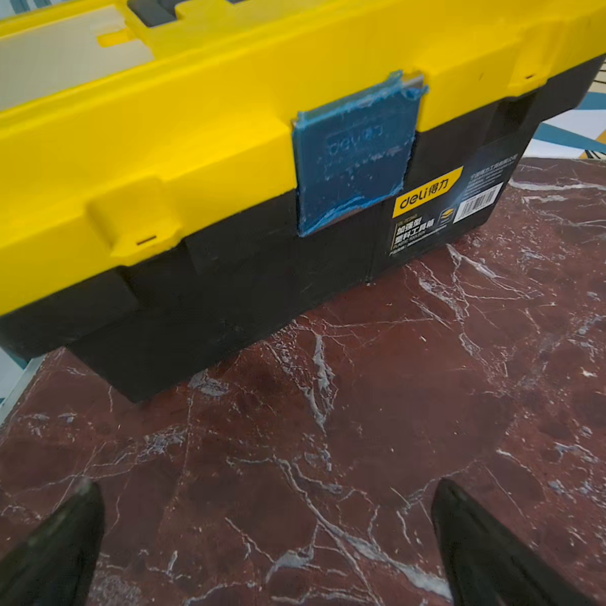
If the hand keeps moving straight where it points, how far until the fingertips are level with the toolbox at pixel (202,157)?
1) 12.1 cm
2) 7.6 cm
2
side-to-side offset of the toolbox at pixel (202,157) from fingertips
1) left 2.4 cm
2) right 2.4 cm
1
How far vertically does the toolbox at pixel (202,157) sit from the gripper's forward line, in the gripper's own frame?
1) down 7.6 cm
2) up 7.6 cm
2
